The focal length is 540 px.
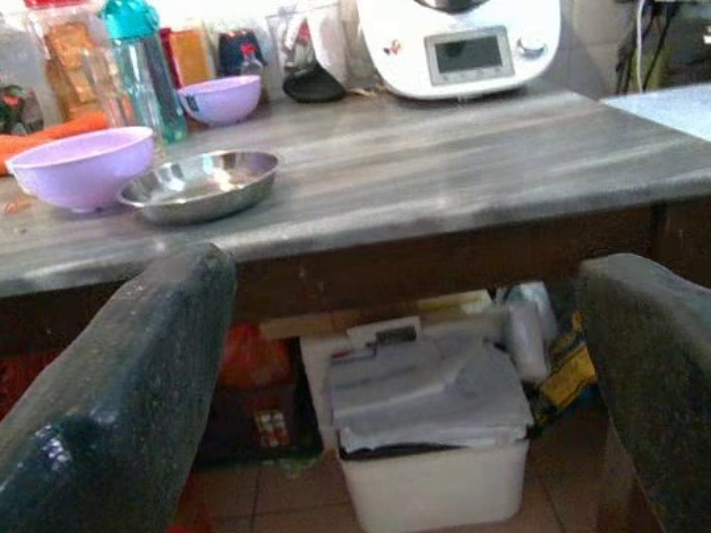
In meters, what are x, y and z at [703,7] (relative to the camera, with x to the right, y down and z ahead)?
(0.501, -0.373, 0.755)

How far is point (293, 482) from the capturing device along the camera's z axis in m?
1.10

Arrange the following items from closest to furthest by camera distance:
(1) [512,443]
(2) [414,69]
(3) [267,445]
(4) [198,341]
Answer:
(4) [198,341]
(2) [414,69]
(1) [512,443]
(3) [267,445]

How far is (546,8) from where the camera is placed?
2.487 feet

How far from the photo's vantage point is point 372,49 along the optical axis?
0.78 meters

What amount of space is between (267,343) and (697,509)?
1.05m

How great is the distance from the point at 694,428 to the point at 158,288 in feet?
0.25

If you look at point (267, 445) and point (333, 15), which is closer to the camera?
point (333, 15)

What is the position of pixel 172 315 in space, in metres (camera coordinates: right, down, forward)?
(-0.025, 0.007, 0.073)

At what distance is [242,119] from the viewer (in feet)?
2.89

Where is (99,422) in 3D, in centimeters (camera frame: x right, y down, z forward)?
(-2.8, 1.7, 5.8)

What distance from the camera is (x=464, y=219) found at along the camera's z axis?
0.42m

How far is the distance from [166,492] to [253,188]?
16.44 inches

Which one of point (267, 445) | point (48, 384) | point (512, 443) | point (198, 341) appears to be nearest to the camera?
point (48, 384)

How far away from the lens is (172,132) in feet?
2.60

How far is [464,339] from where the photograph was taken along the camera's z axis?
39.76 inches

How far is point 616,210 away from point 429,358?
0.57 metres

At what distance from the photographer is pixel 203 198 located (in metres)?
0.45

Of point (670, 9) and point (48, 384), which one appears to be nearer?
point (48, 384)

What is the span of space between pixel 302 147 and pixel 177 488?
2.045ft

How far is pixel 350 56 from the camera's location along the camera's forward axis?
98.4 centimetres

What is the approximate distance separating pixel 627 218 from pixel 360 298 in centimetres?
24.1

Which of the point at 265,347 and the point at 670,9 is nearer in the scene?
the point at 670,9
